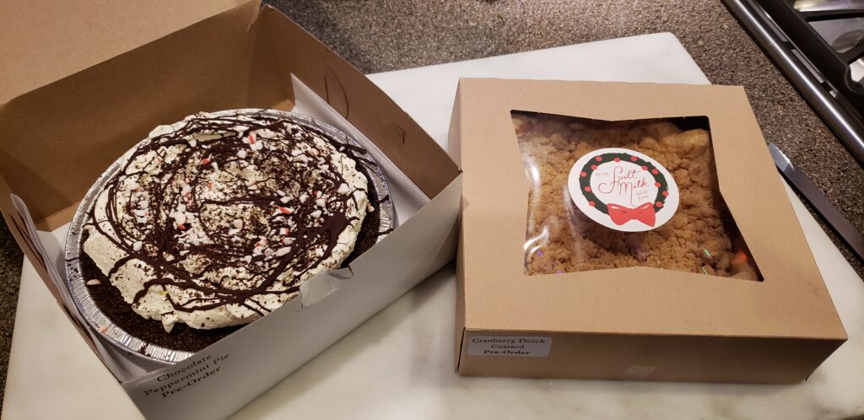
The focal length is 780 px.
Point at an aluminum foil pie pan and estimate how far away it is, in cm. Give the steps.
Location: (115, 168)
Endpoints: (73, 298), (364, 149)
Span in pixels = sqrt((364 - 73)**2 + (298 - 149)**2) = 327 px
Actual span ~ 22.8 cm
Depth = focal length * actual span / span in pixels = 780 * 22.8 / 327 = 54.4 cm
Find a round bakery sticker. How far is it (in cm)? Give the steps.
Location: (623, 189)
Endpoints: (570, 174), (677, 206)
Span in pixels = sqrt((677 - 570)**2 + (206 - 174)**2) = 112 px
Actual span ~ 7.6 cm
Depth = focal length * actual span / span in pixels = 780 * 7.6 / 112 = 52.9 cm
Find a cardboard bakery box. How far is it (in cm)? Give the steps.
Location: (630, 238)
Endpoints: (450, 141), (840, 324)
Span in pixels = sqrt((840 - 450)**2 + (324 - 141)**2) = 431 px
Actual span ~ 28.3 cm
Depth = focal length * actual span / span in pixels = 780 * 28.3 / 431 = 51.2 cm
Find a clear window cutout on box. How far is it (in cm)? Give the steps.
Location: (625, 197)
Endpoints: (526, 168), (740, 232)
Span in pixels = sqrt((740 - 526)**2 + (232 - 168)**2) = 223 px
Actual span ~ 15.1 cm
Depth = focal length * actual span / span in pixels = 780 * 15.1 / 223 = 52.8 cm
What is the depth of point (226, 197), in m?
0.567
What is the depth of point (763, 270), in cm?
49.4
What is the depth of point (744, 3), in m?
0.753
